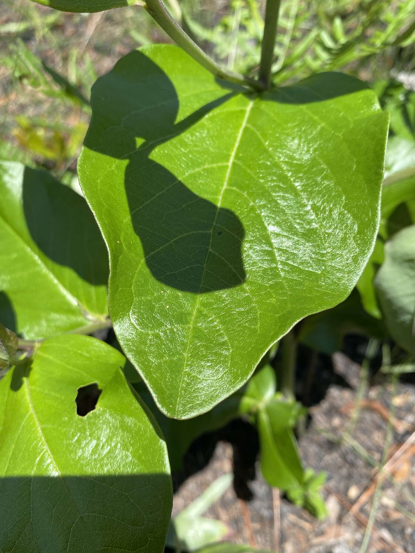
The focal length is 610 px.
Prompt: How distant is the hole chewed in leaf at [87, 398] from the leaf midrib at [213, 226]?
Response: 94 mm.

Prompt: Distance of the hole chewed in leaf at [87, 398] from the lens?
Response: 198 mm.

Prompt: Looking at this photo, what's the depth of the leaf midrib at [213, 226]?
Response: 129 mm.

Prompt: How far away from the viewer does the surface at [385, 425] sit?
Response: 253 mm.

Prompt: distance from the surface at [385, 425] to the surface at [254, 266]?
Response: 155 mm.

